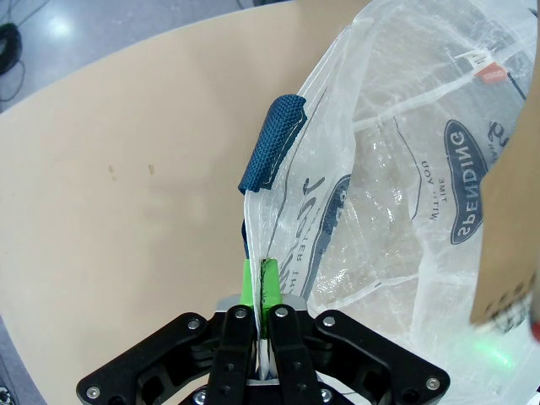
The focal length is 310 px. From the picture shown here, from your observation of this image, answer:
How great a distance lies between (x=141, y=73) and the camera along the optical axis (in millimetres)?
373

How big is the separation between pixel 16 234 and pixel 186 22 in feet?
4.001

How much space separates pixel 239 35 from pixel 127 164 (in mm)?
235

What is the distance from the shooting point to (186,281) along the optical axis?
1.272 ft

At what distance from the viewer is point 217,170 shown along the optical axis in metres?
0.387

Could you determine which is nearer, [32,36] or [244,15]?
[244,15]

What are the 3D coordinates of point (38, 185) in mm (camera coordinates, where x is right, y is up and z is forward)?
(-347, 32, 365)

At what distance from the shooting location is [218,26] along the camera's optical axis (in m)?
0.379

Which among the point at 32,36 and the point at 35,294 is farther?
the point at 32,36

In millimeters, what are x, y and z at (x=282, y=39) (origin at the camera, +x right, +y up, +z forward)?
(18, 236, 387)

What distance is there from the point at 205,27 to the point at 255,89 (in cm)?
12.3

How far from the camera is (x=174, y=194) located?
0.383m

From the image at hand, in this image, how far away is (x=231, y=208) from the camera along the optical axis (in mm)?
389

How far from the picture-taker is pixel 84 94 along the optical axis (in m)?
0.367

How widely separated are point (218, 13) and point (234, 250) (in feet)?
4.133

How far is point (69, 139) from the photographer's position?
36.8 centimetres

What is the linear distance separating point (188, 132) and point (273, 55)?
15.9 centimetres

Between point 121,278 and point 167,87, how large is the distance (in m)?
0.268

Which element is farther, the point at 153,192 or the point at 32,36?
the point at 32,36

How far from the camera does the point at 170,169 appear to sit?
38.2 centimetres

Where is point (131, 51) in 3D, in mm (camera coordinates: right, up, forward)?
(-200, 225, 370)
